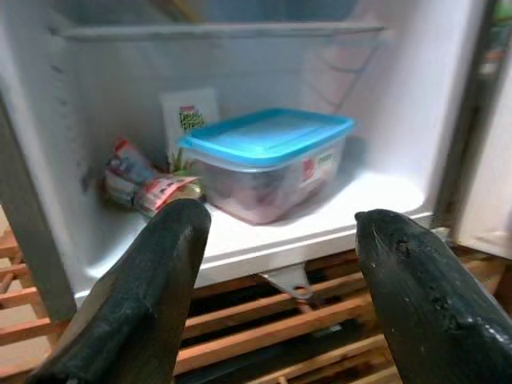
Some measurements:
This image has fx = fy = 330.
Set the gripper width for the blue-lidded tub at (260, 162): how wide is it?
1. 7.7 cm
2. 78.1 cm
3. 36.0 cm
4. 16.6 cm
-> 4.
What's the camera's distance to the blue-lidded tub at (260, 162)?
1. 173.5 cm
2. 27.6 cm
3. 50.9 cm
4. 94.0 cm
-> 2.
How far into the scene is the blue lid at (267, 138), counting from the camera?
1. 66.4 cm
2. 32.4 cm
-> 2.
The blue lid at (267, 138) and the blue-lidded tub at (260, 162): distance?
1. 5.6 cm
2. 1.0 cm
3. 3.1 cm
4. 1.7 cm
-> 1.
